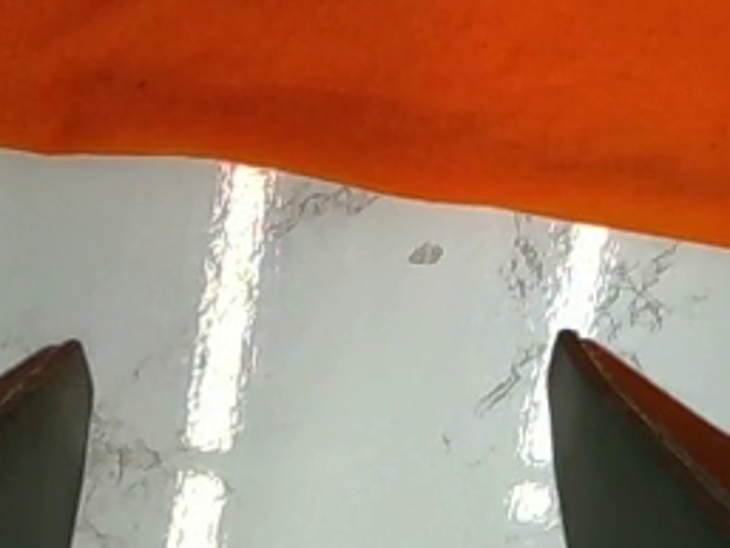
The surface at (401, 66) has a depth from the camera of 31.1 centimetres.
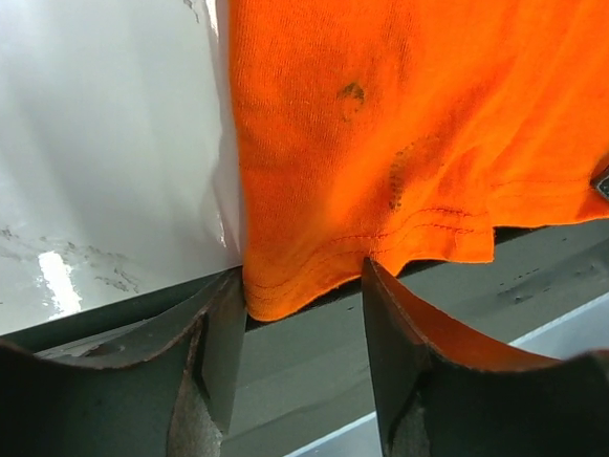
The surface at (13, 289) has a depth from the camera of 10.6 centimetres.
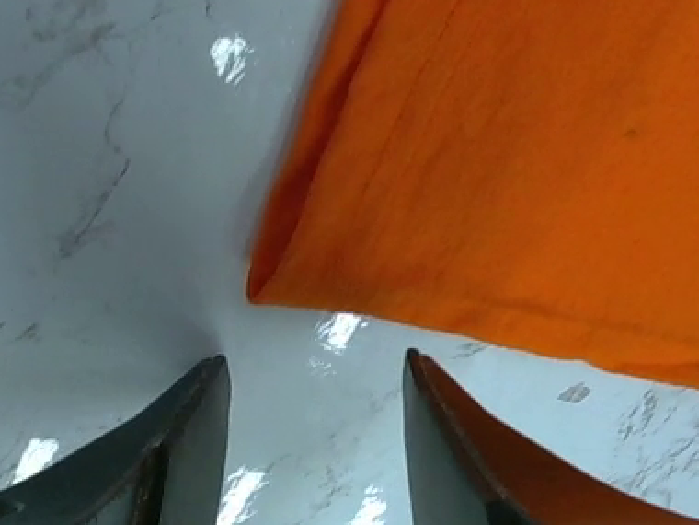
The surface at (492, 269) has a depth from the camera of 16.5 centimetres.
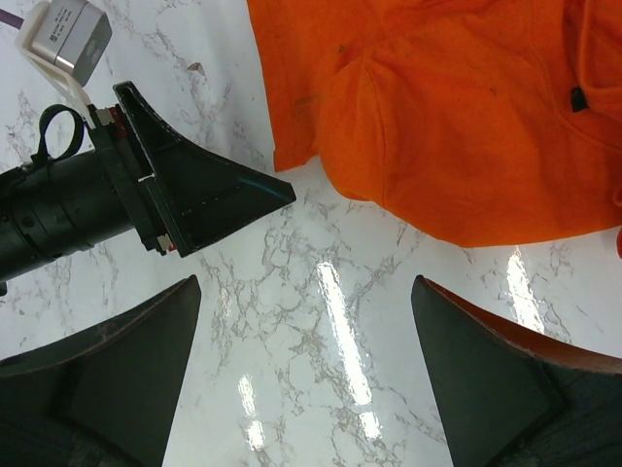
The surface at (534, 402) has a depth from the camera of 6.9 centimetres.
